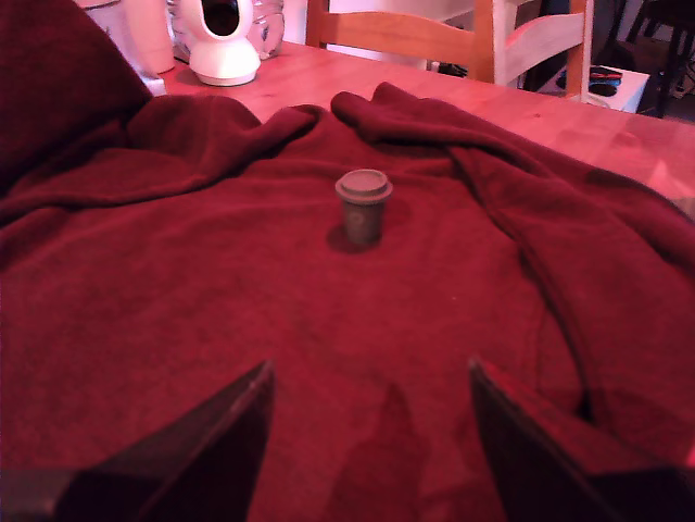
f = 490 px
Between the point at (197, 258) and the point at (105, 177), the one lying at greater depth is the point at (105, 177).
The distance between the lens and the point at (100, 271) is 29.6 cm.
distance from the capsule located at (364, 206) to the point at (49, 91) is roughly 24.1 cm
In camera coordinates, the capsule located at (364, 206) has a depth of 30.2 cm.
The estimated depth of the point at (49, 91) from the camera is 34.7 cm.
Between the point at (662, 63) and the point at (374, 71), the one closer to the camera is the point at (374, 71).
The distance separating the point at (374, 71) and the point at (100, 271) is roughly 46.8 cm.
